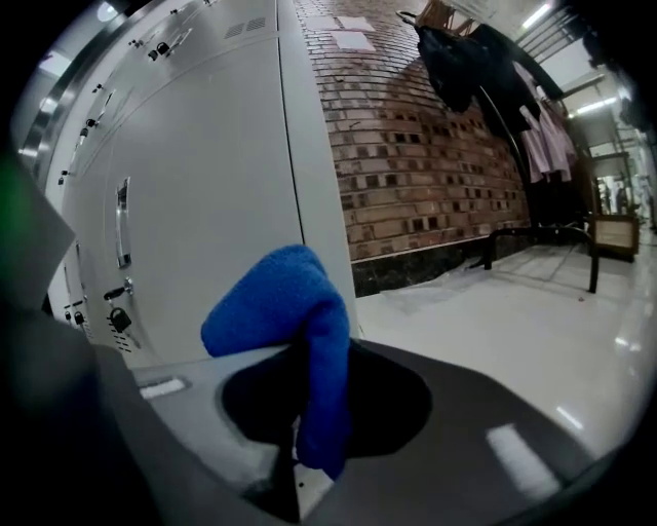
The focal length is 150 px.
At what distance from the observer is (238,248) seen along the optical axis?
4.21 inches

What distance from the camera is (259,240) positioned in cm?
10.7

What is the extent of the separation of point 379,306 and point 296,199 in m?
0.406

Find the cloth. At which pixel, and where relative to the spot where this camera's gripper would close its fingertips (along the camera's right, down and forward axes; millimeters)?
[275,305], offset (-24, -28, -22)

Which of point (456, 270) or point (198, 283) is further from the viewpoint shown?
point (456, 270)

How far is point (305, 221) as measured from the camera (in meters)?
0.107

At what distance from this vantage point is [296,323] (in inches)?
3.37

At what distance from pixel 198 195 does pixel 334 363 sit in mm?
160

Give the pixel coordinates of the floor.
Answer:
[493, 324]

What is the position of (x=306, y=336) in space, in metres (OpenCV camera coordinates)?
(-0.014, 0.045, 0.089)

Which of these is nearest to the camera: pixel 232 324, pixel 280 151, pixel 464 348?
pixel 232 324

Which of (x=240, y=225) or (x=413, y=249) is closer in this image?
(x=240, y=225)

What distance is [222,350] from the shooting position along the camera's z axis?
0.068m

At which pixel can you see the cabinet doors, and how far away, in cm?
(211, 195), 10.1 cm

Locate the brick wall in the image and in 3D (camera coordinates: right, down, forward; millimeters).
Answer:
(411, 154), at (335, -444, 519)

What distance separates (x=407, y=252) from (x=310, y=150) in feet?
1.798

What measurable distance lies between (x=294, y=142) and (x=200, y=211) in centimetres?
9.2

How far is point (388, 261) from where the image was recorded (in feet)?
1.801

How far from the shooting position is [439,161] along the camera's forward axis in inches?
20.75

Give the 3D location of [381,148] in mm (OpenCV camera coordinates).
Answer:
(203, -448, 513)

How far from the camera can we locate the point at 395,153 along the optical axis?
51.7 cm
